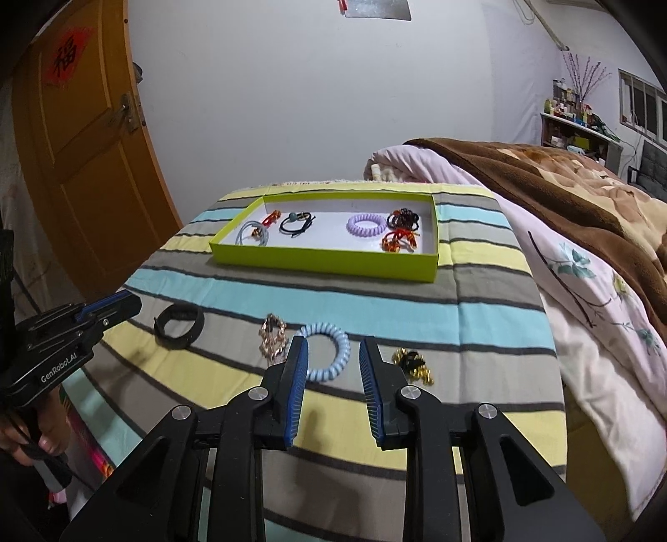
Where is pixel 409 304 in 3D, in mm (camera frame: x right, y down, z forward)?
(70, 23, 226)

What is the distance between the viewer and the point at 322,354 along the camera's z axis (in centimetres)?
20.0

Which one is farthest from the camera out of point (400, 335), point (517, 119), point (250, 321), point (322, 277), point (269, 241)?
point (517, 119)

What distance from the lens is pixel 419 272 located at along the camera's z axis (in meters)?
0.24

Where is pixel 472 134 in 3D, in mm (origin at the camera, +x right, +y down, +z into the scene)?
(942, -972, 1321)

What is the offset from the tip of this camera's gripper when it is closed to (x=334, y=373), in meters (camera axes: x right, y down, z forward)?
(0.001, 0.033, 0.052)

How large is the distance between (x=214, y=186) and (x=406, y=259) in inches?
51.70

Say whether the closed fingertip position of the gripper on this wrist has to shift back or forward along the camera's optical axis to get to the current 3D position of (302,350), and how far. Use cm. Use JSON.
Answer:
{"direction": "back", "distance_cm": 1.9}

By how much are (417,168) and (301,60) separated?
0.93m

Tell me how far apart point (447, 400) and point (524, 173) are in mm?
615

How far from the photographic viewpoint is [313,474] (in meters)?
0.13

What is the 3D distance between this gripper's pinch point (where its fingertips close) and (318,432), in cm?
7.1

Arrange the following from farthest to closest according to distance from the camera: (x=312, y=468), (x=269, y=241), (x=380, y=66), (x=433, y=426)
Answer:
(x=380, y=66) → (x=269, y=241) → (x=312, y=468) → (x=433, y=426)

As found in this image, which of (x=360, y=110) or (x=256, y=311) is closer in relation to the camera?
(x=256, y=311)

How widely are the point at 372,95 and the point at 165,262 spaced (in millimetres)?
1298

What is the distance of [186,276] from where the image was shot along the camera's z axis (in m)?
0.32

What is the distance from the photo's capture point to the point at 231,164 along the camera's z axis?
1180 mm

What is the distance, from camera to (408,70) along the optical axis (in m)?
1.02

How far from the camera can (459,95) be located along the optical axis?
113.5cm

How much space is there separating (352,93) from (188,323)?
1333 millimetres

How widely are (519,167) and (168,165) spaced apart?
5.010ft

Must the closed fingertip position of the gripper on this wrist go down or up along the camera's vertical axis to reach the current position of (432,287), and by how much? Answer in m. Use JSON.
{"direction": "up", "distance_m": 0.029}

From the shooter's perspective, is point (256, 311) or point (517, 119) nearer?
point (256, 311)

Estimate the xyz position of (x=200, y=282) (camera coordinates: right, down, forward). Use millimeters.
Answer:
(-170, 4, 301)

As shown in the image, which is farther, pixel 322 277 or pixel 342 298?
pixel 322 277

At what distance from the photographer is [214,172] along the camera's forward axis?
3.863 ft

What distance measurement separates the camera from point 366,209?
37.0cm
